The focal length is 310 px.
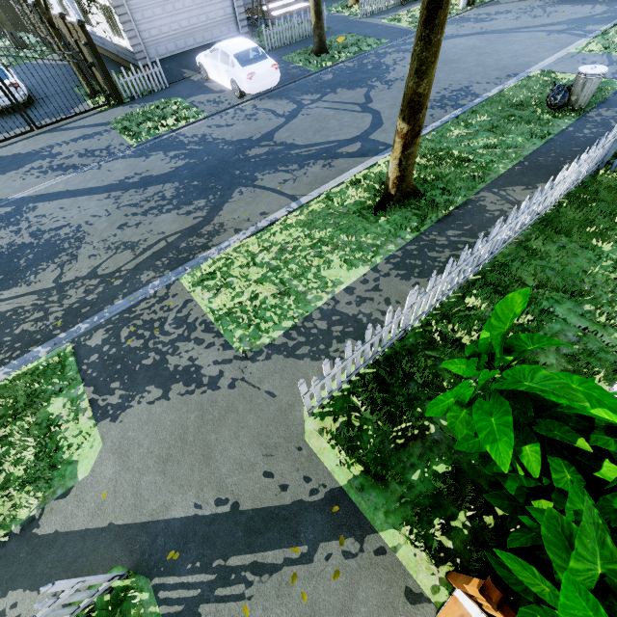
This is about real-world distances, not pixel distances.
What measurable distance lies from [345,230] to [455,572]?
583cm

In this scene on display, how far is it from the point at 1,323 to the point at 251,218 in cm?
568

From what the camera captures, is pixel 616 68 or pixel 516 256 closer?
pixel 516 256

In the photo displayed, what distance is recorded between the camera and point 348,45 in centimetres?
1480

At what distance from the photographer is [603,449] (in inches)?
93.5

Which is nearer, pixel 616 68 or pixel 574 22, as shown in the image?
pixel 616 68

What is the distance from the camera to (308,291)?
19.4ft

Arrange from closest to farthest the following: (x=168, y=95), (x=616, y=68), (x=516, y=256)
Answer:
(x=516, y=256) → (x=616, y=68) → (x=168, y=95)

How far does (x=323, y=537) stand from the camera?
3.55m

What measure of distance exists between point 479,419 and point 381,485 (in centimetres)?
212

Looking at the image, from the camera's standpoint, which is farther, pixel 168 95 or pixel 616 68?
pixel 168 95

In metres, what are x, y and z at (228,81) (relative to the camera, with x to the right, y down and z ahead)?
(-3.17, -9.05, 12.30)

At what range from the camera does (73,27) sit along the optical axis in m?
12.2

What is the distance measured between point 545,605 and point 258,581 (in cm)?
277

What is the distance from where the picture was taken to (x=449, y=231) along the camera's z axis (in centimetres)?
646

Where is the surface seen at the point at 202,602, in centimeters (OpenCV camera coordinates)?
(-114, 317, 334)

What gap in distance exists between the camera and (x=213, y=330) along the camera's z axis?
559 cm

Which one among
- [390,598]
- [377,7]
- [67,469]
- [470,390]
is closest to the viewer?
[470,390]

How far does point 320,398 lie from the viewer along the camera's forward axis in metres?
4.27

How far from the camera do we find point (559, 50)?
12195 millimetres

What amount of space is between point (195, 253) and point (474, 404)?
6448 millimetres

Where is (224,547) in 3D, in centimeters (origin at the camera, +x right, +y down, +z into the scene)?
(-99, 280, 362)

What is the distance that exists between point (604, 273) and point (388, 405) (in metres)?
4.55
